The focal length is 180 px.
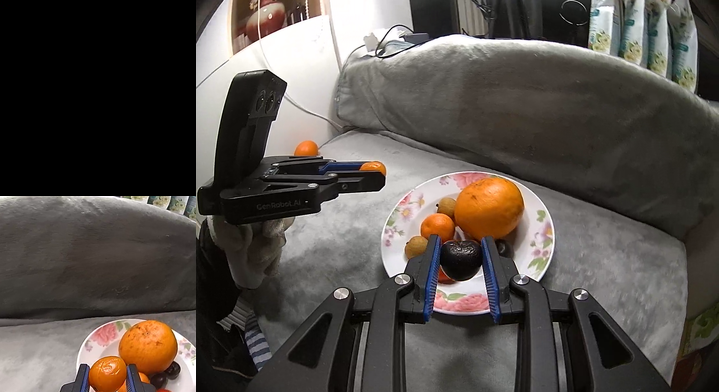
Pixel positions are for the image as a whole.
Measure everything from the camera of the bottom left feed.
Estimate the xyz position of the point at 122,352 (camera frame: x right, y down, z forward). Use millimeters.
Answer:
(29, 70, 206)

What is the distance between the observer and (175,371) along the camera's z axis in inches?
7.91

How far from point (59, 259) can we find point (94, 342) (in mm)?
117

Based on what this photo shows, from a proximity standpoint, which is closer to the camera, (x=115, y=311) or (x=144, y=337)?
(x=144, y=337)

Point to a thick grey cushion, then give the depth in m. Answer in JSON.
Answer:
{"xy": [53, 253], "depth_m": 0.221}

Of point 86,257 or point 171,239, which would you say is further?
point 171,239

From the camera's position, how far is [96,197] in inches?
8.44

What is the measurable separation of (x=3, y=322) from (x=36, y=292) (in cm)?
8.0

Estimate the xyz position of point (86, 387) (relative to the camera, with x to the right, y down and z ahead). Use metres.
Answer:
(-0.007, 0.054, 0.093)

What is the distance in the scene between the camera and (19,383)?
177 millimetres

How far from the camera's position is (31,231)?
7.81 inches

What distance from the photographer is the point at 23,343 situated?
0.229 m

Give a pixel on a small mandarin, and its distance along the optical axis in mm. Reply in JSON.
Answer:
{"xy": [106, 375], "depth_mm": 101}

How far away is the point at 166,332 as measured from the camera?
0.643ft

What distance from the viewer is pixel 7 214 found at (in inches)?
7.10

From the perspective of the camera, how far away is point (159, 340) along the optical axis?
18.7 cm

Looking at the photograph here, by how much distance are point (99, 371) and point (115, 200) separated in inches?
8.53

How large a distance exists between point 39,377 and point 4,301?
0.124 metres

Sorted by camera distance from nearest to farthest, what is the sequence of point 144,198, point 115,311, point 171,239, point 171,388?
point 171,388
point 171,239
point 115,311
point 144,198
